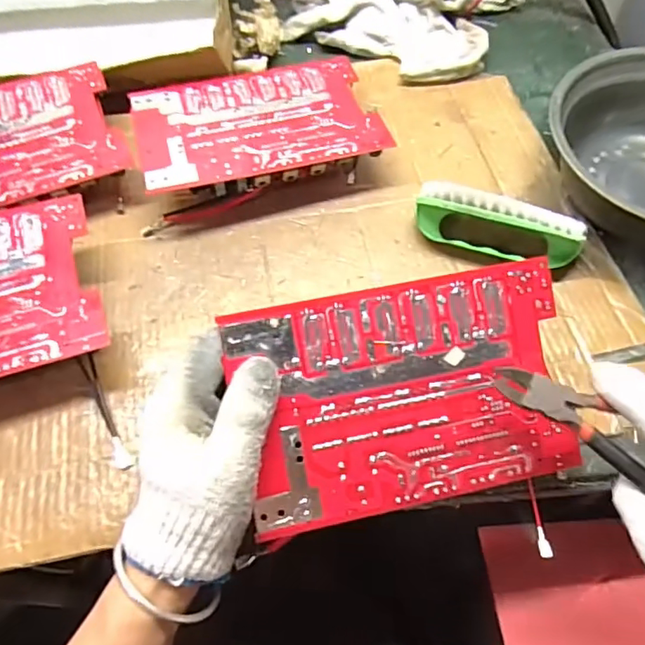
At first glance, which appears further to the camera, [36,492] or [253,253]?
[253,253]

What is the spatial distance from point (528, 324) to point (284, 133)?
0.245 metres

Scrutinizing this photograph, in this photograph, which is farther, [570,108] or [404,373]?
[570,108]

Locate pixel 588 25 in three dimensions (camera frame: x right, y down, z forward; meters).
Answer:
(0.278, -0.310, 0.556)

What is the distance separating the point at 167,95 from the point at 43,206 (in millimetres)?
147

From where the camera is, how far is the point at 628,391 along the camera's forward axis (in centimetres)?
26.2

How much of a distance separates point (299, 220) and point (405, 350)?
0.180 metres

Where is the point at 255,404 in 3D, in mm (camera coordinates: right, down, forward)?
(-35, 43, 278)

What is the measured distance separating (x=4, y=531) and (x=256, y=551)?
156 mm

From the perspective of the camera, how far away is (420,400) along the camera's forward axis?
310 millimetres

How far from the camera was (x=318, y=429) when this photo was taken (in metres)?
0.303

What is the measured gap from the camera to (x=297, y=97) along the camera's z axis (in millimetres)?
459

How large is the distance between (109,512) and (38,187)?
0.251 meters

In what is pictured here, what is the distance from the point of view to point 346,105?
0.452 m

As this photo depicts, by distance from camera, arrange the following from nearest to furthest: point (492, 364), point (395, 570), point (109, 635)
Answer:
point (109, 635) < point (492, 364) < point (395, 570)

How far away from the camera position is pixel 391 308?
1.013 ft

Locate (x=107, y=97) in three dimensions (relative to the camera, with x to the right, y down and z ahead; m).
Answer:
(-0.183, -0.192, 0.453)

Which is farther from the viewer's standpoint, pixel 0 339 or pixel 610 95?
pixel 610 95

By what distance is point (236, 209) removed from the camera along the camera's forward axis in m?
0.444

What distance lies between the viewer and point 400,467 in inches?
12.18

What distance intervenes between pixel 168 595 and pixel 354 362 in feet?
0.507

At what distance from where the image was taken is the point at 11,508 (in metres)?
0.332

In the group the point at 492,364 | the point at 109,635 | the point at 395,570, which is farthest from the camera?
the point at 395,570
